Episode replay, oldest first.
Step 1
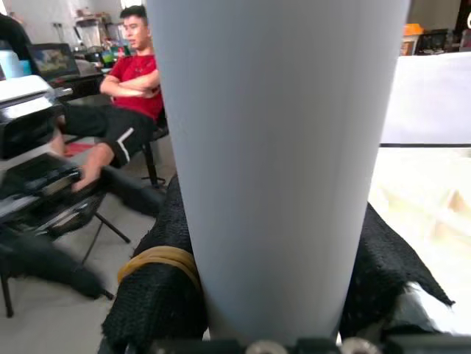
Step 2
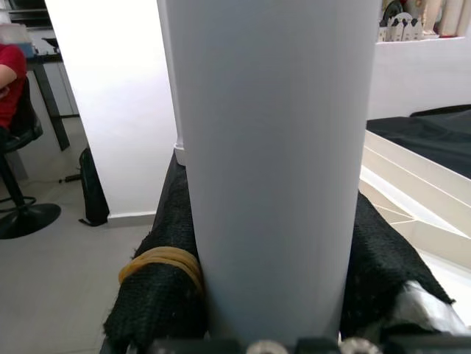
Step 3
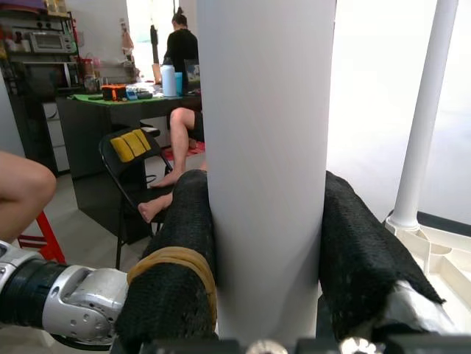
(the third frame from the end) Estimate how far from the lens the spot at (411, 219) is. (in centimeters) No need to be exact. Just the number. 39
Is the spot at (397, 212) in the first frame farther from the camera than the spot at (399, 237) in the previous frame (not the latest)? yes
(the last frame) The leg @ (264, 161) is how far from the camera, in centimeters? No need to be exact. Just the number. 6
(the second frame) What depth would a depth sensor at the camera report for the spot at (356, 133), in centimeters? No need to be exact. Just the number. 6
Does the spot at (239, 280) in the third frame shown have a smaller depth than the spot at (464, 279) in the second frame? yes
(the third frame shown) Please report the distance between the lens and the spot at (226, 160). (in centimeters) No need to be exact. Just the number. 7
